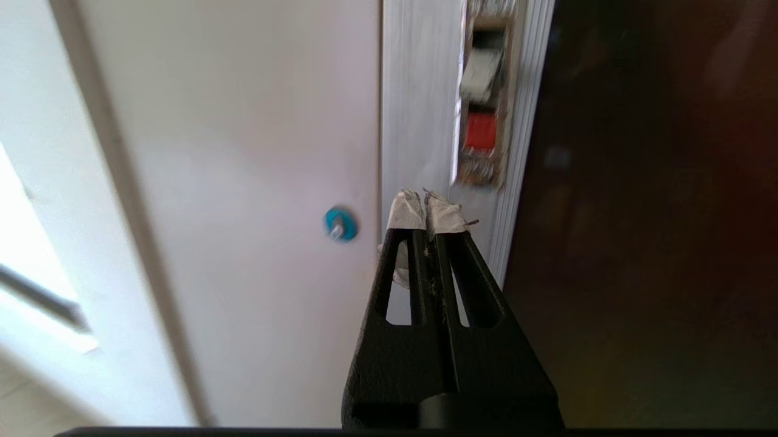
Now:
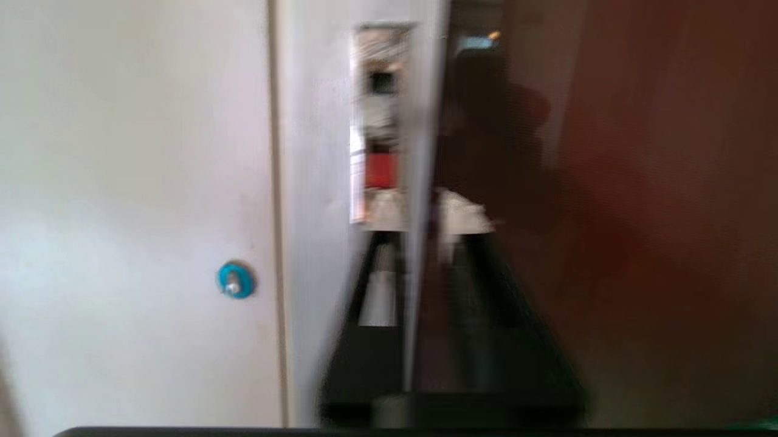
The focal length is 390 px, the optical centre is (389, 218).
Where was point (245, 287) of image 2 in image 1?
[348, 232]
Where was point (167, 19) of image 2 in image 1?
out of view
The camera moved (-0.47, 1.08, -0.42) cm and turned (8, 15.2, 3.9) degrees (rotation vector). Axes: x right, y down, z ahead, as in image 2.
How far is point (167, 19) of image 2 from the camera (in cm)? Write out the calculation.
Match in image 1: out of view, so can't triangulate
Depth: about 39.6 cm
